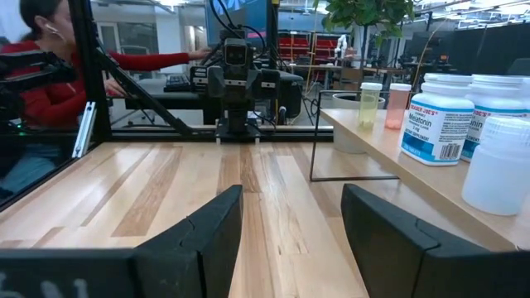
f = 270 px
How long is a straight line from the fingertips to the pale translucent medicine bottle at 370,88? In cm, please. 29.4 cm
From the hand camera, give the white bottle at 440,112's vertical offset from the gripper centerline. In cm, please. 0.5 cm up
Along the approach axis, how far is the white bottle at 440,112 ahead of the jaws? In cm, please. 13.5 cm
For alignment with the white bottle at 440,112, what lateral step should the arm take? In cm, please. 14.1 cm to the right
